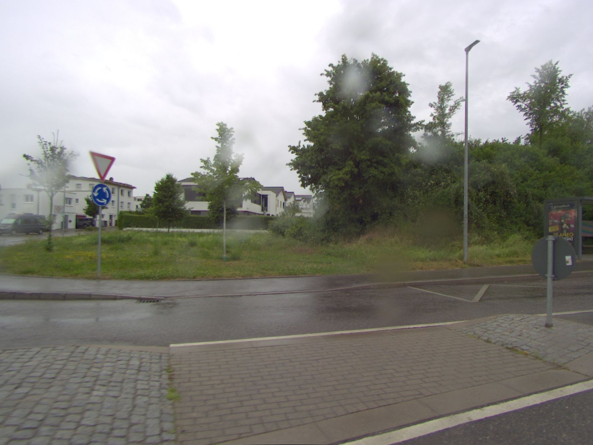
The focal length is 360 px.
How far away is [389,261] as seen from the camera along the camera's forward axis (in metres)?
13.5

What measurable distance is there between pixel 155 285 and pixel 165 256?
175 inches

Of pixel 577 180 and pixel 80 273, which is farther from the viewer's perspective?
pixel 577 180

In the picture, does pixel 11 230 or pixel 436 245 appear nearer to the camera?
pixel 436 245

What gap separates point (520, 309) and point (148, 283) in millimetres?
8774

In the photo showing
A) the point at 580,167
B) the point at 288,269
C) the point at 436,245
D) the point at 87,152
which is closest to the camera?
the point at 87,152

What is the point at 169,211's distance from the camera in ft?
113

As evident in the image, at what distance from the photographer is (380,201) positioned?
19868 millimetres

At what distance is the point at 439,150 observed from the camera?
2176 centimetres

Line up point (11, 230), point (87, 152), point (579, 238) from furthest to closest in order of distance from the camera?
point (11, 230) > point (579, 238) > point (87, 152)

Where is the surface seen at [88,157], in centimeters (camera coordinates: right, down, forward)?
(-550, -166, 957)

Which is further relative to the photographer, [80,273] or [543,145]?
[543,145]

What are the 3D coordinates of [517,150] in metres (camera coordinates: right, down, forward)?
(12.44, -3.92, 20.72)

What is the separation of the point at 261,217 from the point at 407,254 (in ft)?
115

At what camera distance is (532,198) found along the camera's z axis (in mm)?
19085

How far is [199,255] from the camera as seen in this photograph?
53.5 feet

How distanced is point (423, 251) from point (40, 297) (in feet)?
40.7

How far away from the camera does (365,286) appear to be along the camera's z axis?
978cm

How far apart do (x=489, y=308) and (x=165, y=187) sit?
3273 cm

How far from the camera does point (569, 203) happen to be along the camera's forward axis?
15554 millimetres

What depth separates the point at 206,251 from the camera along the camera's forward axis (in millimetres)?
16951

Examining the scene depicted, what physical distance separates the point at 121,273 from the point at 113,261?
2.96 metres

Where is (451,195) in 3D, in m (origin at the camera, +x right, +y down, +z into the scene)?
(8.07, -1.32, 19.07)
